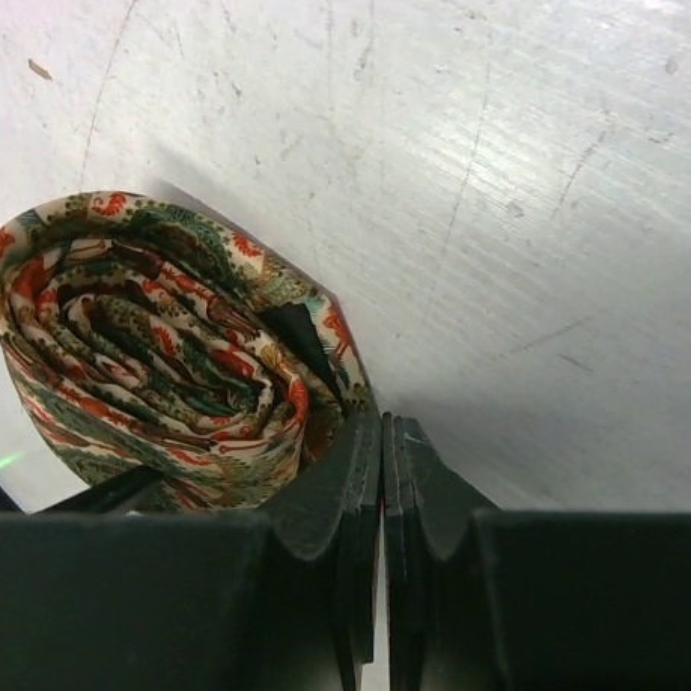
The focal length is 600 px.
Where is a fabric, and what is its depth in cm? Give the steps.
Position in the image: (139, 315)
Edge pixels: (52, 447), (260, 246)
Size in pixels = sqrt((260 - 52)**2 + (447 - 246)**2) = 289 px
Actual size ~ 7.8 cm
Depth = focal length * actual size / size in pixels = 600 * 7.8 / 289 = 16.2 cm
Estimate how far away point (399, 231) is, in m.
0.132
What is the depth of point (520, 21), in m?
0.100
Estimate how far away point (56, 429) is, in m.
0.153
